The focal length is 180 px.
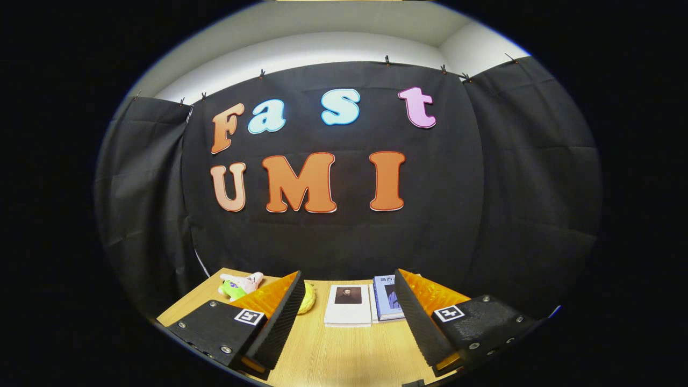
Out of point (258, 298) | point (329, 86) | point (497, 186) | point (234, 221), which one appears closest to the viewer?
point (258, 298)

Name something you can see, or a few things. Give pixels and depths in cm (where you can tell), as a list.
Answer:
- blue book (385, 296): 47.8 cm
- white book (348, 305): 51.9 cm
- black cloth wall (344, 236): 79.9 cm
- wooden table (344, 349)
- pink-and-green plush toy (240, 284): 53.0 cm

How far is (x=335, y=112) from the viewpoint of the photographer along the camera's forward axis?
2.410ft

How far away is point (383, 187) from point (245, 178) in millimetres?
689

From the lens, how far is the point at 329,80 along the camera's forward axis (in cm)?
70.7

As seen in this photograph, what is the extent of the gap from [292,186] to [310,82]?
2.114 feet

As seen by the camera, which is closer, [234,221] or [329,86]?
[329,86]

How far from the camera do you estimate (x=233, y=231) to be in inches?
33.03

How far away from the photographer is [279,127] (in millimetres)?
757

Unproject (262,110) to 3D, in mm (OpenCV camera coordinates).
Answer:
(-467, -557, 755)

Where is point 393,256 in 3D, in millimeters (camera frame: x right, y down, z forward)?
(218, 311, 799)

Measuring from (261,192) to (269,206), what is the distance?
3.52 inches

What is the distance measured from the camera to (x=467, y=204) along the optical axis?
2.428ft

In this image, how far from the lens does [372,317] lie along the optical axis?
0.452m

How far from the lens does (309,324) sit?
443 millimetres

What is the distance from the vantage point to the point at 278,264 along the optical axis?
0.840 m

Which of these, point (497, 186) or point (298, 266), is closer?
point (497, 186)

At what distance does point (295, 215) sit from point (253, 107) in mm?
740
